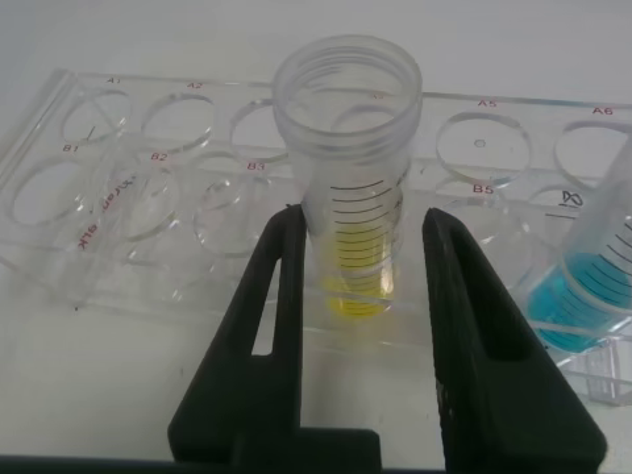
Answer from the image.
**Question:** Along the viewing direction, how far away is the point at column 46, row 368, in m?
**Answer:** About 0.192 m.

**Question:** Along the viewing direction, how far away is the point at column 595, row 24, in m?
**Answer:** About 0.257 m.

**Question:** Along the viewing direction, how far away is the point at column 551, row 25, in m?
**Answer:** About 0.261 m.

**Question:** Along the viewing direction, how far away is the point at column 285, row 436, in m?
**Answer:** About 0.065 m.

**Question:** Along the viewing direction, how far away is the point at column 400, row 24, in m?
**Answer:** About 0.278 m.

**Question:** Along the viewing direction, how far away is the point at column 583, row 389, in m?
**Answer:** About 0.159 m.

